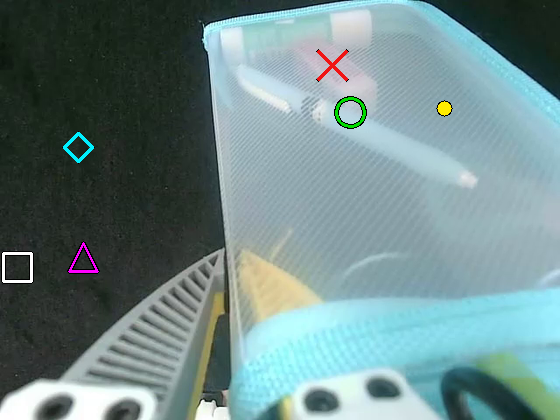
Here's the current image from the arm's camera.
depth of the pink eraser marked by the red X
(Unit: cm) 21.6 centimeters.
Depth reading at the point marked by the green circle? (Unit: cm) 20.3 centimeters.
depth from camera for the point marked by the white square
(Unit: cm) 25.3 centimeters.
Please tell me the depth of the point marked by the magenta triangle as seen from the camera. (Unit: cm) 25.1 centimeters.
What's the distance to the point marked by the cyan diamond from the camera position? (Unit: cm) 23.1 centimeters.
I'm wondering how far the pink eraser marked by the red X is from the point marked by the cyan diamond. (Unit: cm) 15.2 centimeters.
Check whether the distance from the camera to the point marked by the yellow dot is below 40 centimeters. Yes.
